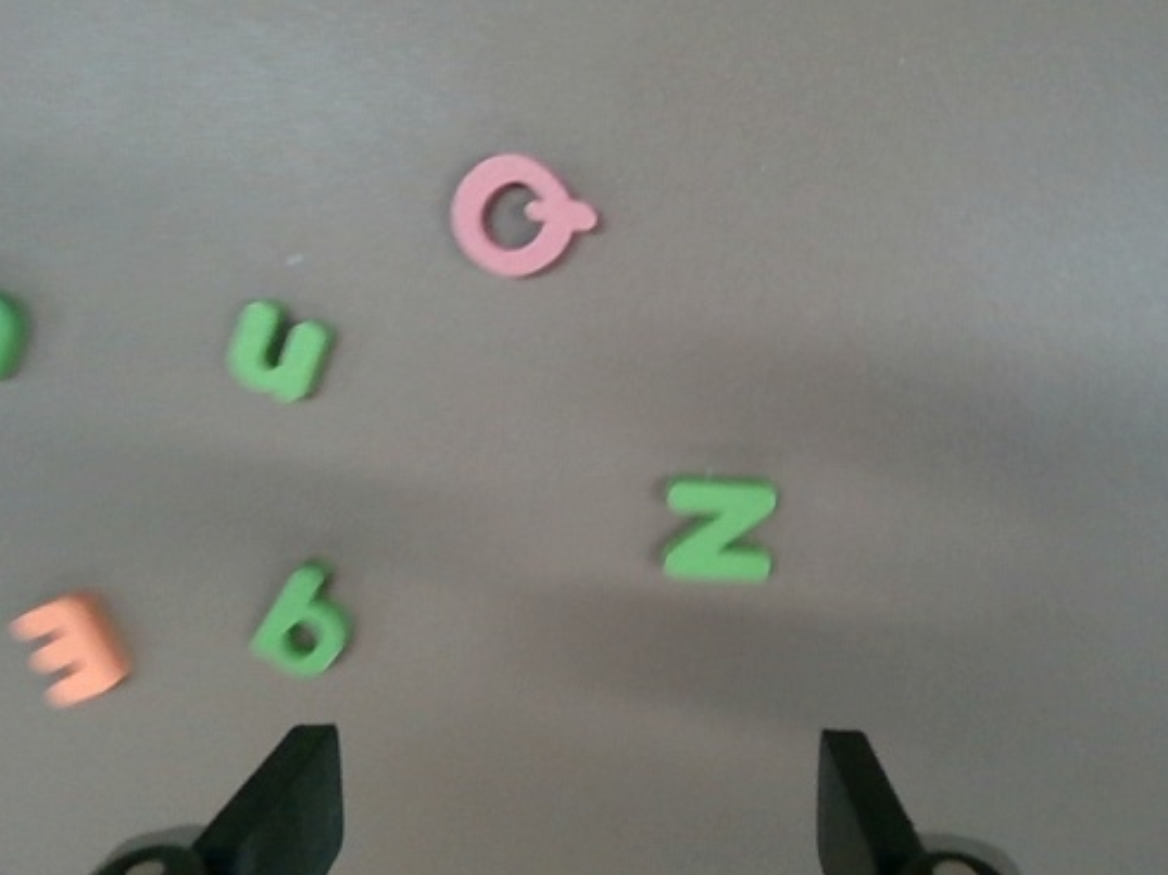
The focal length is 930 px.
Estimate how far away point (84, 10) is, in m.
0.250
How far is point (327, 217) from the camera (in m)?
0.262
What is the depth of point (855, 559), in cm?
28.5
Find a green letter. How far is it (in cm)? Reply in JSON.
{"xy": [736, 505], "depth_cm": 27.5}
